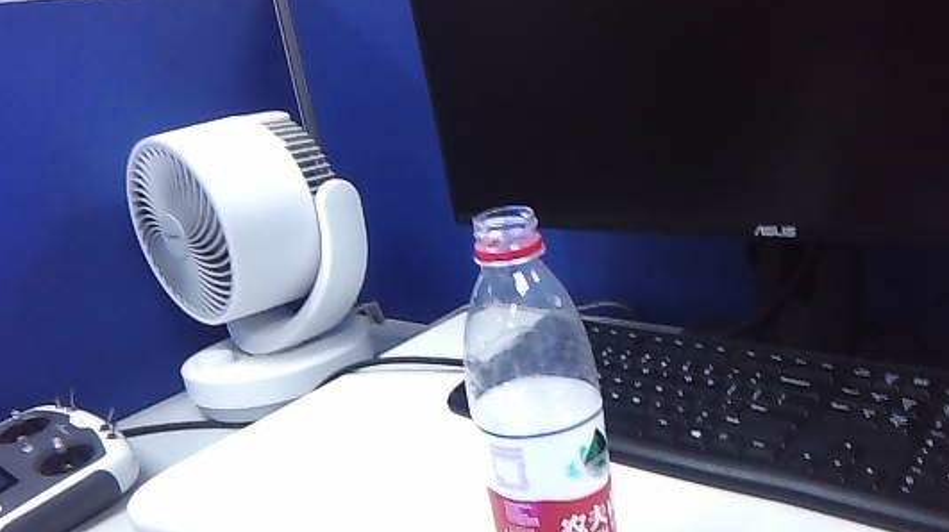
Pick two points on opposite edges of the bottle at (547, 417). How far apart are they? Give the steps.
Physical size ≈ 5.8 cm
Endpoints: (480, 429), (601, 409)
Size in the image = sqrt((601 - 480)^2 + (429 - 409)^2) = 123 px
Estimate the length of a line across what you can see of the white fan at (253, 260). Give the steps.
Physical size ≈ 22.2 cm
Endpoints: (167, 288), (364, 225)
Size in the image = sqrt((364 - 167)^2 + (288 - 225)^2) = 207 px
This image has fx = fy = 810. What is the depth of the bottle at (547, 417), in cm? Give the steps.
Depth = focal length * physical size / size in the image = 810 * 5.8 / 123 = 38.2 cm
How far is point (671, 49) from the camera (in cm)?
55.6
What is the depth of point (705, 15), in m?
0.532
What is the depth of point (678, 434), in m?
0.567
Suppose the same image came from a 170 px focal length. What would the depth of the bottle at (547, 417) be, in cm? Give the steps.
Depth = focal length * physical size / size in the image = 170 * 5.8 / 123 = 8.0 cm
